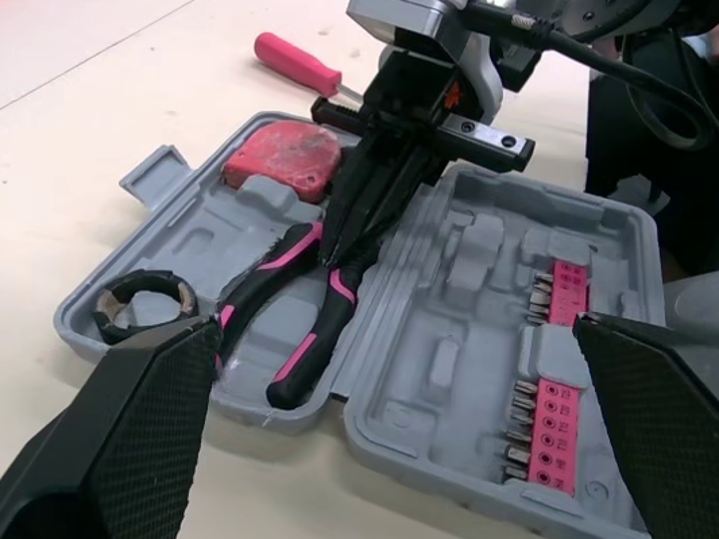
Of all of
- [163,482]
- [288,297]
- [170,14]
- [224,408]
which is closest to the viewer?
[163,482]

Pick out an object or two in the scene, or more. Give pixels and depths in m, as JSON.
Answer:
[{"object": "red tape measure", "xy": [283, 156], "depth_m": 0.305}]

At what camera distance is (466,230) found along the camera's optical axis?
0.286 meters

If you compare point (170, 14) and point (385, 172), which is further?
point (170, 14)

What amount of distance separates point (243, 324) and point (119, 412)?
6.66 inches

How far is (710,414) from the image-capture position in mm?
63

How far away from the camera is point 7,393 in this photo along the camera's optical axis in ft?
0.680

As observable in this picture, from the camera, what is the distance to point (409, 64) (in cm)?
24.3

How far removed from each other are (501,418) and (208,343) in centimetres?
15.5

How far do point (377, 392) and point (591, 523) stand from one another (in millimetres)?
87

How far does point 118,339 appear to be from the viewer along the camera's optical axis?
0.214m

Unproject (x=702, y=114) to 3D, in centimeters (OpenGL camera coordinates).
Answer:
(14.1, 6.4, -21.8)

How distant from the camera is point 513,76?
10.49 inches

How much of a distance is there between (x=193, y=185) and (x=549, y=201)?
0.662ft

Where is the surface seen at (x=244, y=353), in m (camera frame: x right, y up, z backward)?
(-0.049, -0.036, -0.221)

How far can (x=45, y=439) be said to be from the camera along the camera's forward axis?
6.0 cm

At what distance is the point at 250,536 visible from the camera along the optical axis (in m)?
0.179

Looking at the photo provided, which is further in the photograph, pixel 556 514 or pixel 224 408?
pixel 224 408
